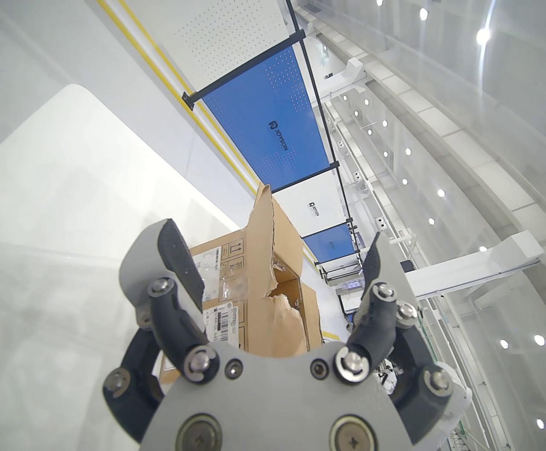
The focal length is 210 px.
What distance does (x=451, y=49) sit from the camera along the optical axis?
5550mm

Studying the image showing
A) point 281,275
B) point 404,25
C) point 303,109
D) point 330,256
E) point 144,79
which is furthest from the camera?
point 404,25

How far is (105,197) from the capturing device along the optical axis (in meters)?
0.316

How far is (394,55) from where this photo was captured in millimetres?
7760

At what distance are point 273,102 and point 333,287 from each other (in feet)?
18.947

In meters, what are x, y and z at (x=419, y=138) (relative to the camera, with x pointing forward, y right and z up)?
(8.178, 5.851, 3.609)

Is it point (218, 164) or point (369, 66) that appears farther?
point (369, 66)

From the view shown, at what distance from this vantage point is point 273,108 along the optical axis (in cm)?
204.9

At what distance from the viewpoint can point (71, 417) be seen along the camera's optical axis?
193mm

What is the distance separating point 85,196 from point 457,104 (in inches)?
395.25

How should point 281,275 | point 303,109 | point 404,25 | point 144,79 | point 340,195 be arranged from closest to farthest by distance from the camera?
point 281,275 → point 144,79 → point 303,109 → point 340,195 → point 404,25

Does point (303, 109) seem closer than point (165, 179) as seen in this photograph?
No

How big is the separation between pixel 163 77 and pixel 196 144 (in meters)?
0.581

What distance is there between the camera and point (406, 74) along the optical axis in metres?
7.761

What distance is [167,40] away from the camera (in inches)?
60.10

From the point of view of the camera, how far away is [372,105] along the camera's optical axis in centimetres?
896.6

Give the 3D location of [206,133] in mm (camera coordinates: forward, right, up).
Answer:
(2022, -724, 935)

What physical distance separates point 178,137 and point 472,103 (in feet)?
29.831

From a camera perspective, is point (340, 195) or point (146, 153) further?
point (340, 195)

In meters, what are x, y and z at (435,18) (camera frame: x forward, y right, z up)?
(5.393, 4.781, 6.307)

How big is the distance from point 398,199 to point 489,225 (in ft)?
10.072

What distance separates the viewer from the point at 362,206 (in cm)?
808.9

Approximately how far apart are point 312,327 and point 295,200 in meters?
2.732
